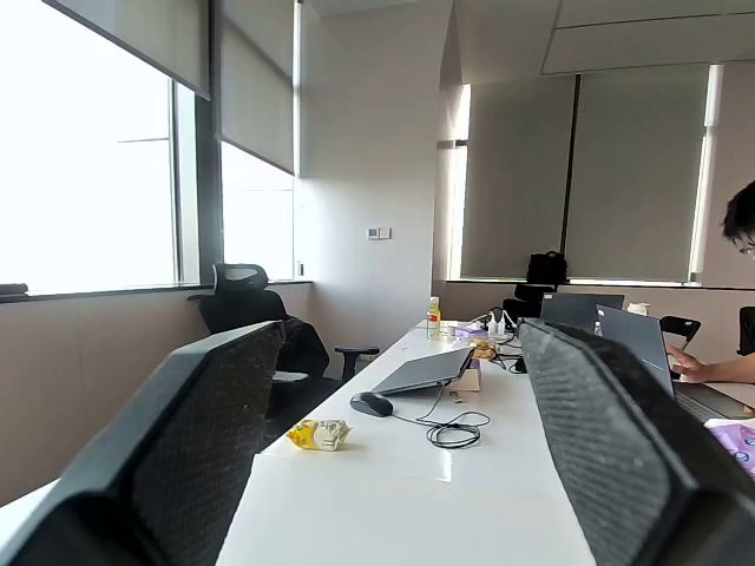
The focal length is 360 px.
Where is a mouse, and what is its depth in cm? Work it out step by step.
Pixel: (369, 403)
Opposite edges: (352, 397), (393, 410)
Span in pixels = sqrt((393 - 352)^2 + (410 - 397)^2) = 43 px
Physical span: about 9.6 cm
Distance = focal length * physical span / span in pixels = 360 * 9.6 / 43 = 80.4 cm
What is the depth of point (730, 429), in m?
0.581
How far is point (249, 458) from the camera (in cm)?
7.9
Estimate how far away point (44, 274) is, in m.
1.182
